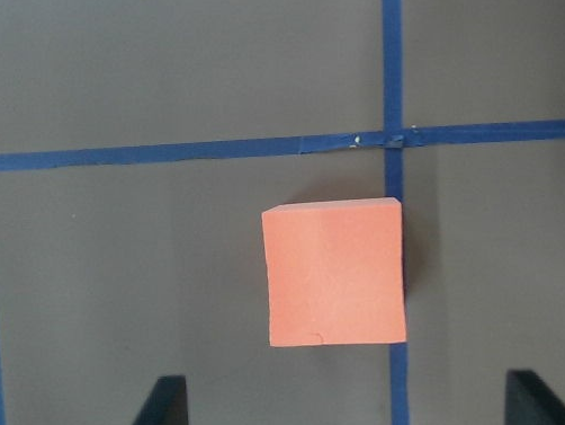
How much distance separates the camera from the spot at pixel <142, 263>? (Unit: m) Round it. Around 0.30 m.
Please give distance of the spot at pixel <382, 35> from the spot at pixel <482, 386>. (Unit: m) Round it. About 0.19 m, straight-line.
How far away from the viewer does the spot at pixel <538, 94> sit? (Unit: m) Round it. It's 0.26 m away.
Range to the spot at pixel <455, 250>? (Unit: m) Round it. It's about 0.28 m away.
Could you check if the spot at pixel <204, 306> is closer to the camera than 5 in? No
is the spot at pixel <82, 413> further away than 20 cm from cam Yes
